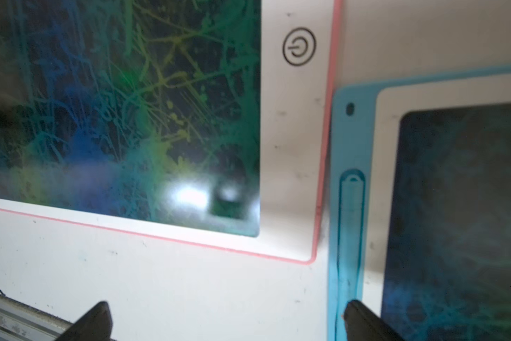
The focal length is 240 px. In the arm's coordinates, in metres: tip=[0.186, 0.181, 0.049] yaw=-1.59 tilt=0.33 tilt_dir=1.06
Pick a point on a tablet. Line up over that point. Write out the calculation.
Tablet: pixel (129, 102)
Where the gripper would land: (245, 255)
Gap right in the picture ≈ -0.065 m
Gap up in the picture ≈ 0.077 m
Picture right, in the arm's axes = (cos(yaw), sin(yaw)) = (cos(-1.59), sin(-1.59)) = (-0.019, -1.000)
Picture up, in the arm's axes = (-sin(yaw), cos(yaw)) = (1.000, -0.019)
Move = gap right × picture right + gap up × picture up = -0.065 × (-0.019, -1.000) + 0.077 × (1.000, -0.019) = (0.078, 0.064) m
New position = tip + move = (0.186, 0.181) + (0.078, 0.064) = (0.264, 0.245) m
Distance to move = √(0.078² + 0.064²) = 0.101 m
Lined up to begin with (within 0.02 m)? 0.101 ≥ 0.02, so no
